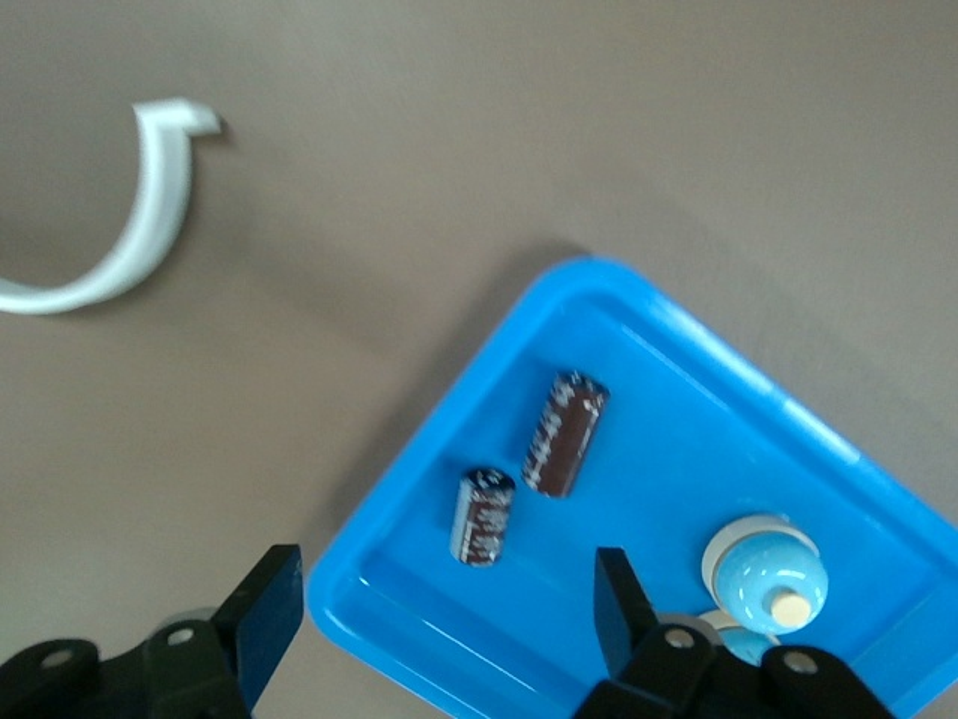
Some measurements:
Input: The capacitors length?
Output: Maybe 0.053 m.
Input: I'm curious how wide one of the capacitors is.
Output: Close to 0.028 m.
Input: How far away from the viewer does the capacitors sit?
Output: Estimated at 0.310 m.
